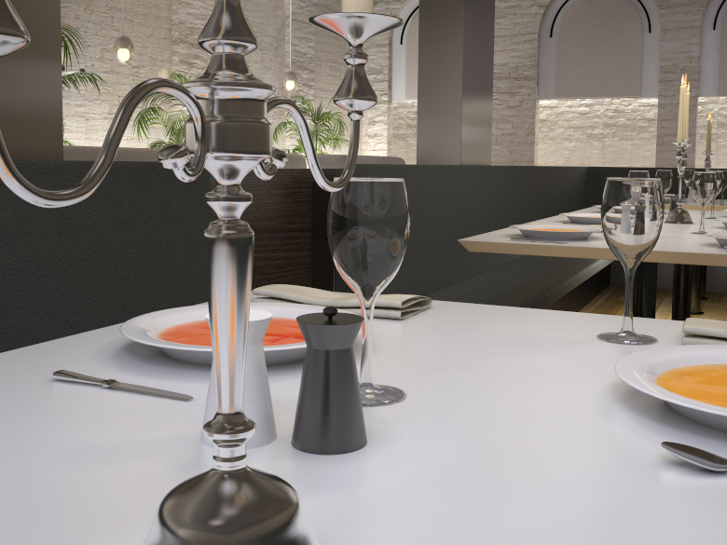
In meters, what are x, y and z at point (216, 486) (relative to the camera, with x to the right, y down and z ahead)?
(-0.08, 0.12, 0.47)

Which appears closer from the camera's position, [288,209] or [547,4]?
[288,209]

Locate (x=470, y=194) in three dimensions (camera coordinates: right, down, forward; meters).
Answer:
(0.54, -0.40, 4.15)

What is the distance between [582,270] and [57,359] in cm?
380

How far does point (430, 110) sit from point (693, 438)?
4.86m

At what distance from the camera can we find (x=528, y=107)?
37.5ft

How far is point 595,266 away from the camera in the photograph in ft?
15.7

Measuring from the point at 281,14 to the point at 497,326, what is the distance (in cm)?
936

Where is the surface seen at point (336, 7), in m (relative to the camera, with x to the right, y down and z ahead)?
(-0.37, -3.64, 11.23)

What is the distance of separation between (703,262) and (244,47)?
2.20 metres

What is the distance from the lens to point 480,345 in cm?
113

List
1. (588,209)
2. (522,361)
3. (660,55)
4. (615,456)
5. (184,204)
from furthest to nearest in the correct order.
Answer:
1. (660,55)
2. (588,209)
3. (184,204)
4. (522,361)
5. (615,456)

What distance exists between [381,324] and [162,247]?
0.91 meters

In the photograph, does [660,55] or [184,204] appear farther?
[660,55]

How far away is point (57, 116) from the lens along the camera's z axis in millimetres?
2273

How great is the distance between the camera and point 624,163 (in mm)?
12381

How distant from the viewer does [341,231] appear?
2.71 ft

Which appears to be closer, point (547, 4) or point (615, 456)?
point (615, 456)

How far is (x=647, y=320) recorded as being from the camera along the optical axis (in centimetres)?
131

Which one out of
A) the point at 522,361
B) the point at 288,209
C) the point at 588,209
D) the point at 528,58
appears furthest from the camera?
the point at 528,58

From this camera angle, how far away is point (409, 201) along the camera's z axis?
135 inches

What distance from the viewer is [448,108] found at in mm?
5395

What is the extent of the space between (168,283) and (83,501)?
4.73 ft
